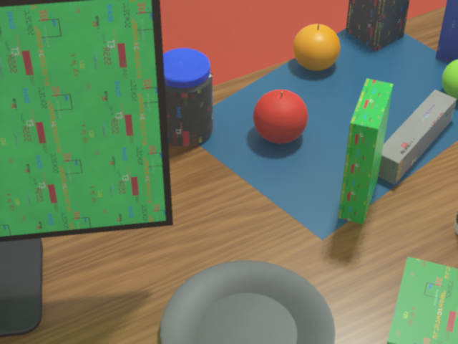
The distance between the lens and the jar at 188,96 is 133 cm.
Of the two, the box at 364,150 and the spot at 179,158, the one nearest the camera is the box at 364,150.
The spot at 193,79 sits 132 cm from the camera.
The range from the camera to the spot at 451,274 is 119 cm.
As for the spot at 164,25 and the spot at 61,188, the farther away is the spot at 164,25.
The segment joining the spot at 179,158 and the jar at 188,96 has a length of 11 cm.
The spot at 179,110 has a depth from the camera of 134 cm.
